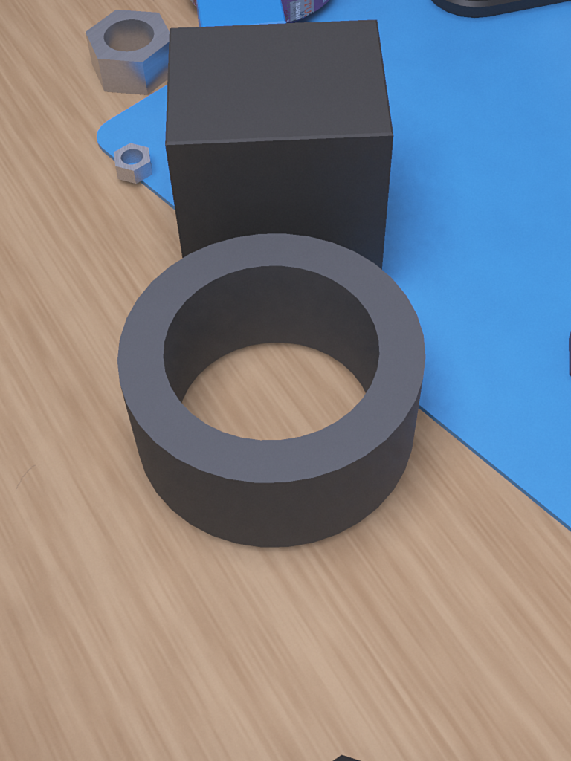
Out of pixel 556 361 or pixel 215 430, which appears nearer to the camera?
pixel 215 430

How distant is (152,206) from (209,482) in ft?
0.581

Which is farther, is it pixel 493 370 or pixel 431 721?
pixel 493 370

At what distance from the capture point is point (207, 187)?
0.389 m

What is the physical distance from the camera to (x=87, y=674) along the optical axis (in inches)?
13.90

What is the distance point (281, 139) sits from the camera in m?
0.371

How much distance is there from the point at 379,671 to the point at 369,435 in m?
0.080

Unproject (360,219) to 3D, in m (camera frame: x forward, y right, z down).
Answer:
(0.406, 0.029, -0.063)

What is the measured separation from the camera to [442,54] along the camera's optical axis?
1.733 ft

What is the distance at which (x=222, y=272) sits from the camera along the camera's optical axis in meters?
0.386

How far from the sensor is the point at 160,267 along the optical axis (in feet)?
1.493

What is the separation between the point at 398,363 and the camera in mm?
362

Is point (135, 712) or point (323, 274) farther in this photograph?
point (323, 274)

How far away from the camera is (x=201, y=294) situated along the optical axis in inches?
15.18

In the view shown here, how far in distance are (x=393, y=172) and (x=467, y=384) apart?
12.1cm

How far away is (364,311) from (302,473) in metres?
0.072

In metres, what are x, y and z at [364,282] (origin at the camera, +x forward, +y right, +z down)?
(0.382, 0.029, -0.036)

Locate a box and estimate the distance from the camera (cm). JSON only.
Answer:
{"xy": [279, 133], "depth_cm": 37.2}
